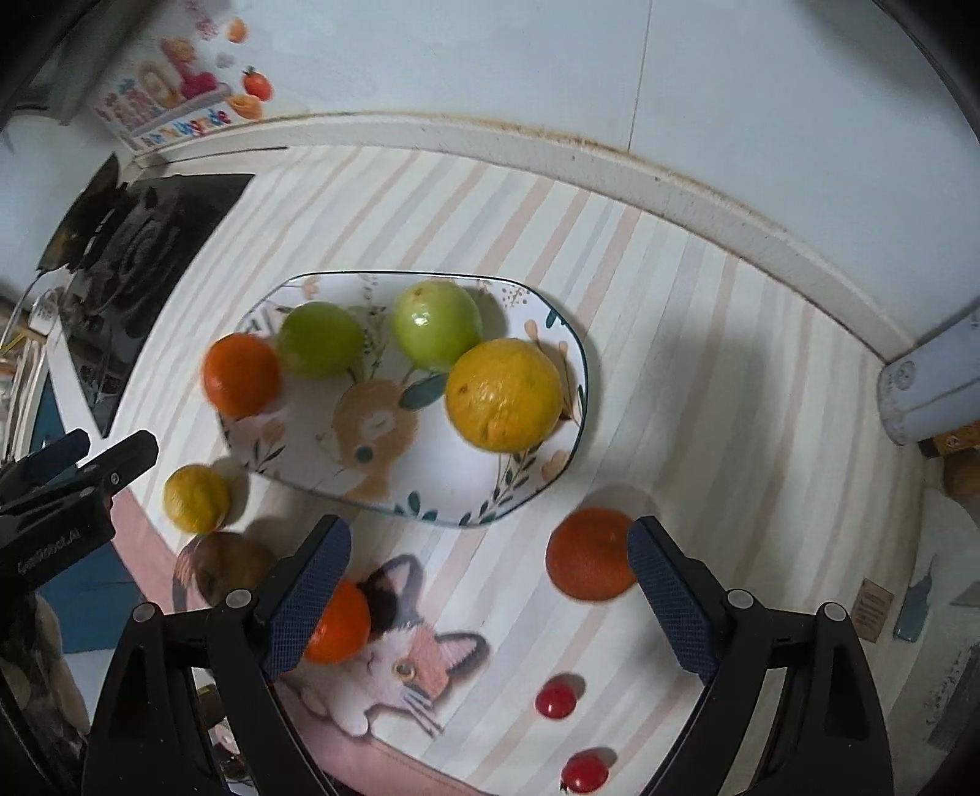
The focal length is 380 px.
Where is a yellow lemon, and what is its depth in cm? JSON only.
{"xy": [501, 388], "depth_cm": 17.9}
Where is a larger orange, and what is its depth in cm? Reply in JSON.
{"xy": [239, 371], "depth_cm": 21.7}
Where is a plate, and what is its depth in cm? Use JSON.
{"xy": [369, 438], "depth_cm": 24.3}
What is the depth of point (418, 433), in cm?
24.0
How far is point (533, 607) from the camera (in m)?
0.213
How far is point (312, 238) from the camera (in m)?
0.307
